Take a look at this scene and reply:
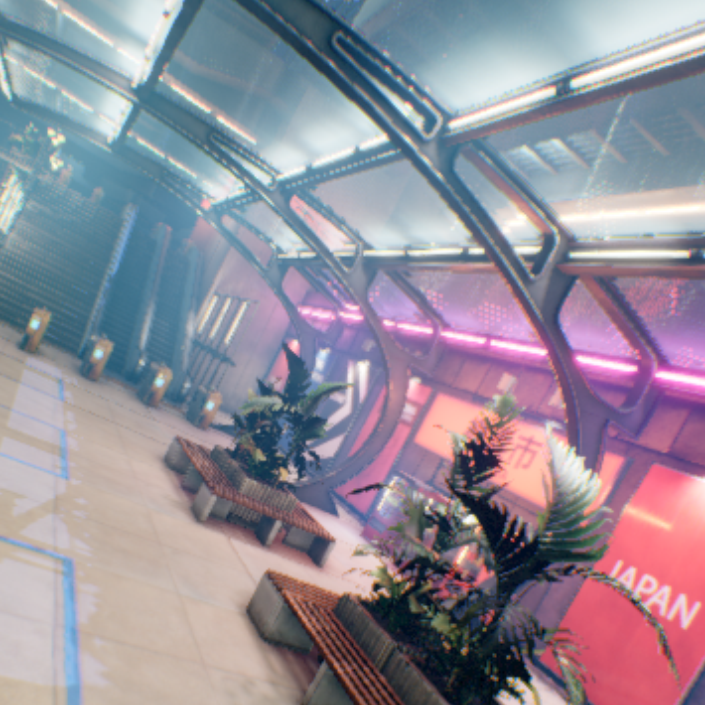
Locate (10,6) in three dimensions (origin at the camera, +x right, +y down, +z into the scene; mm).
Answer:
(-19428, -19015, 38149)

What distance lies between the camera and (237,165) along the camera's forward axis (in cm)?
1563

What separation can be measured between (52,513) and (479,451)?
527cm

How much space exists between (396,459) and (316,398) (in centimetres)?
753

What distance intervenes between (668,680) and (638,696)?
22.3 inches

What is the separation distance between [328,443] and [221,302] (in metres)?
11.0

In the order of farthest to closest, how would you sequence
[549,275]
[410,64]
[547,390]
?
[410,64], [547,390], [549,275]

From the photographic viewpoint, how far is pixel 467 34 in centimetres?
2359

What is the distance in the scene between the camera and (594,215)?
1056 inches

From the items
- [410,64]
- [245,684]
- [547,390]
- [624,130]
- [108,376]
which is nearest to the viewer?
[245,684]

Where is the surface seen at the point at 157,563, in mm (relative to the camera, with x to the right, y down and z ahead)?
(-2520, 2717, 7665)

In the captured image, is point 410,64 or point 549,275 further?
point 410,64

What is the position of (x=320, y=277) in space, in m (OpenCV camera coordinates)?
(-1.72, -3.46, 32.52)

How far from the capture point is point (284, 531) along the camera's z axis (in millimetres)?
12909

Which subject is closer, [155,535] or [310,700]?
[310,700]

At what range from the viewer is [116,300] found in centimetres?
2853

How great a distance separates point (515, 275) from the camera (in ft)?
34.8

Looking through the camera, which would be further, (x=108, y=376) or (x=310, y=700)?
(x=108, y=376)

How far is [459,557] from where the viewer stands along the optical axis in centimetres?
1363

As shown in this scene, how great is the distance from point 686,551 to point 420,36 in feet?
66.9

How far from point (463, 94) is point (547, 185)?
5464 millimetres

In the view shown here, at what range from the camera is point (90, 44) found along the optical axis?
40.0 meters

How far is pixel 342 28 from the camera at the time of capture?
8928 mm
